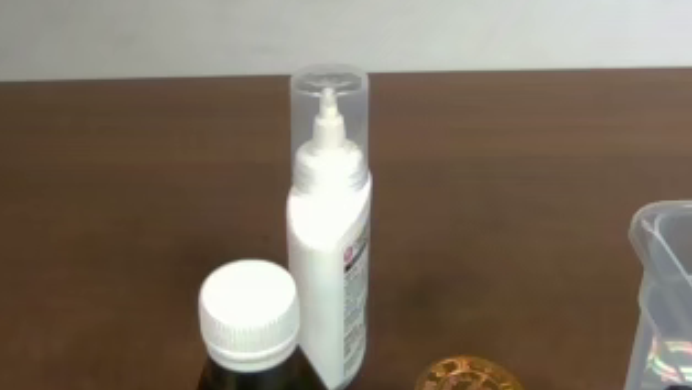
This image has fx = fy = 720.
Farther one, point (x=76, y=155) or point (x=199, y=91)?

point (x=199, y=91)

between point (x=686, y=47) and point (x=254, y=265) which is further from camera

point (x=686, y=47)

I need the actual distance from point (x=199, y=91) to point (x=102, y=329), not the on-screen one. Report lengths in centimetres. Just the number.

30.4

What distance is point (x=58, y=261) from the camera at, in centimetres? Just the number.

40.8

Point (x=76, y=155) to point (x=686, y=47), how far, in centimetres? Just the number.

52.1

How far would I have to move to get from point (x=254, y=265) to point (x=582, y=267) in a straight line, in centimetres? Just the number.

23.9

How far into the scene is point (x=582, y=267), counting from the camera, in centimetres? Just the number.

40.1

Estimate how far from the lens point (x=102, y=329) is. Report lengths in centimetres. Just the number.

35.9

